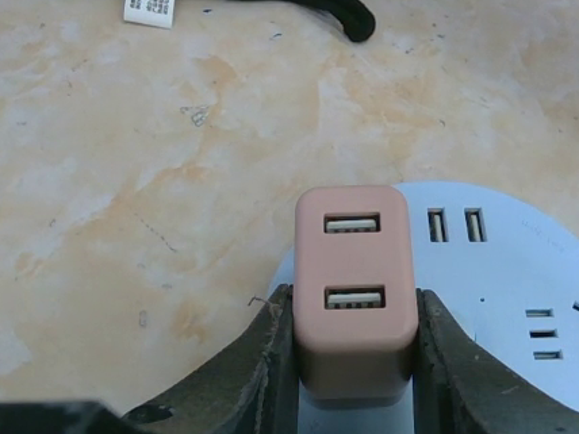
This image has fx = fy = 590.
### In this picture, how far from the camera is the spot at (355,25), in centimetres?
26.5

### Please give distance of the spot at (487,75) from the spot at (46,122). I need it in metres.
0.187

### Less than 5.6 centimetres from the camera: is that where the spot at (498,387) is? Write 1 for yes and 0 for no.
0

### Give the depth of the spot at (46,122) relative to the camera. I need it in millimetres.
234

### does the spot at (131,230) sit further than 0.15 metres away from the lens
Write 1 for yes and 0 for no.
1

